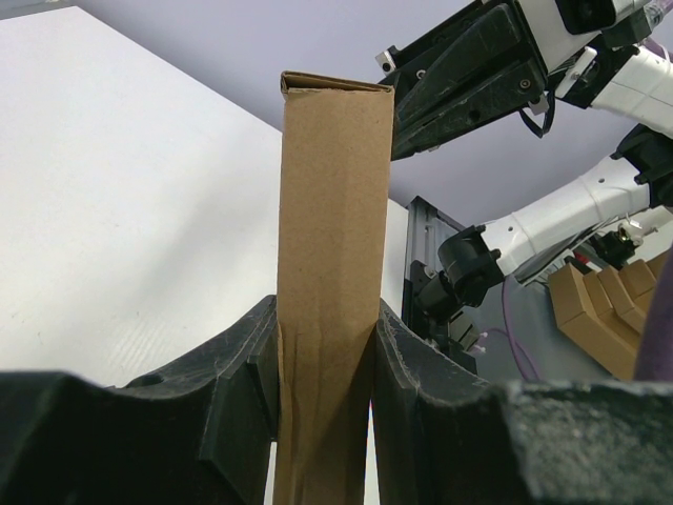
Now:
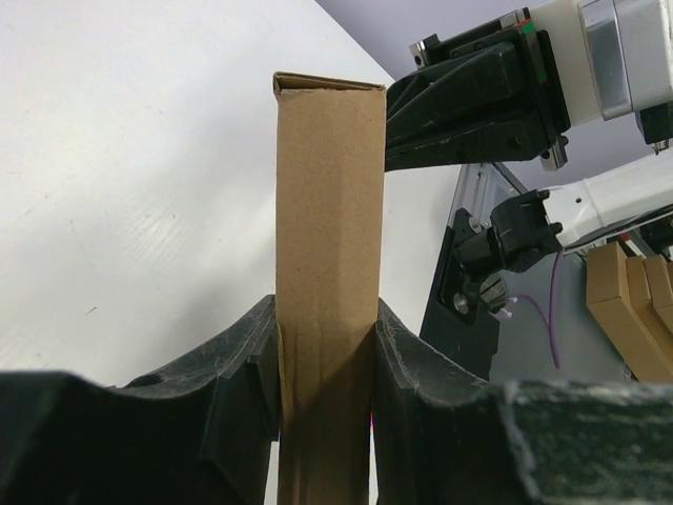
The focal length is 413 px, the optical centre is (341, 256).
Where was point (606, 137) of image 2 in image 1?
[526, 173]
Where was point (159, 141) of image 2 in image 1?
[119, 249]
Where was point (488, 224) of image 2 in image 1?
[440, 268]
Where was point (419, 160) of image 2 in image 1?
moved
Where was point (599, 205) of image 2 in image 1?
[529, 230]
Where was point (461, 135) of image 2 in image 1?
moved
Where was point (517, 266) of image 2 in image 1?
[470, 297]
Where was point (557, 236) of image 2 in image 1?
[497, 262]
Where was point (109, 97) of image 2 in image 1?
[71, 219]
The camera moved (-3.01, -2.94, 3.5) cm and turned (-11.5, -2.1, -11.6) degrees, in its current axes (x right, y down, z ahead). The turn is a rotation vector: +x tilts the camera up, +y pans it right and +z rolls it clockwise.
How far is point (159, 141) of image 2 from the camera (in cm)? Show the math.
Match in image 1: (119, 249)
Lens distortion: small
Without the rotation = (119, 249) rotated by (11.5, 2.1, 11.6) degrees = (145, 122)
Parallax in y = 122 - 141 = -19 px
Pixels from centre = 122 - 256 = -134 px
Depth = (focal length · move down - pixels from centre · move ahead) / parallax = (413 · (-2.94) - (-134) · 3.5) / (-19) = (-1214.22 - (-469)) / (-19) = -745.22 / (-19) = 39.2 cm
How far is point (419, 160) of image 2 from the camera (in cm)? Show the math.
Match in image 1: it moved, so can't triangulate
Depth by eye ≈ 23.6 cm
